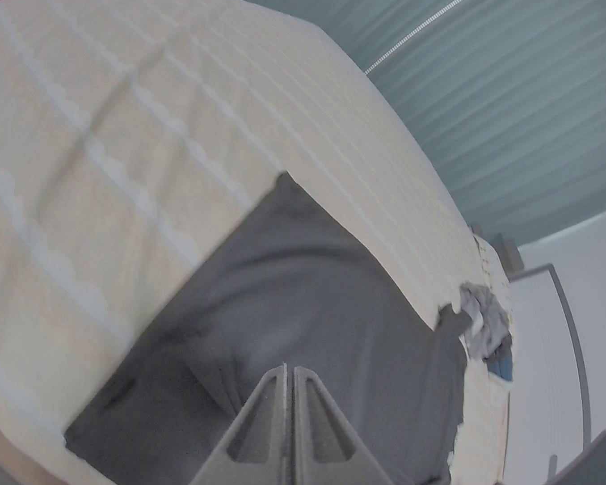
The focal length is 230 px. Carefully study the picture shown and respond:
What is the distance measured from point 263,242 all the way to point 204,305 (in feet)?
0.255

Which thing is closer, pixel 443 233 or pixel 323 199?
pixel 323 199

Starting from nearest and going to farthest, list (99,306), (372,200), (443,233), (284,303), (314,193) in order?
(99,306) → (284,303) → (314,193) → (372,200) → (443,233)

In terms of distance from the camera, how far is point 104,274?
0.116 meters

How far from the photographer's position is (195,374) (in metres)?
0.121

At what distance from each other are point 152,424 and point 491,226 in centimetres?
218.1

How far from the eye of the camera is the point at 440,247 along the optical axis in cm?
61.0

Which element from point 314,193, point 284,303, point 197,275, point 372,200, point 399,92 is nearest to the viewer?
point 197,275

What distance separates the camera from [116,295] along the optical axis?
0.385 feet

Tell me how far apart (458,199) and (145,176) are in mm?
1908

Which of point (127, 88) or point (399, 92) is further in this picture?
point (399, 92)

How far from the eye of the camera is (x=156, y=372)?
0.108m

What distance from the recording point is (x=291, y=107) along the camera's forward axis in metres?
0.340

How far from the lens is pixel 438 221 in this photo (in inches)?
27.21

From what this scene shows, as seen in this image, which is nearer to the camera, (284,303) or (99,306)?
(99,306)

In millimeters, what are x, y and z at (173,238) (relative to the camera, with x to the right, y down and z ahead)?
(-96, -3, 157)

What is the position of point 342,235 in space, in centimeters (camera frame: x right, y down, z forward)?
(4.9, -0.9, 28.3)

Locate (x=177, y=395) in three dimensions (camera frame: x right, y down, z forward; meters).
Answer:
(-0.074, 0.090, 0.109)

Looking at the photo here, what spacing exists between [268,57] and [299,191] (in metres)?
0.323

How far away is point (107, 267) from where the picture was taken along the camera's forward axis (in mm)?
119

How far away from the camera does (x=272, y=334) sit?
0.178 m

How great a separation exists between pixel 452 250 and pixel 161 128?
0.826m

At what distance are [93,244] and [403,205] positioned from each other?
53.6 centimetres
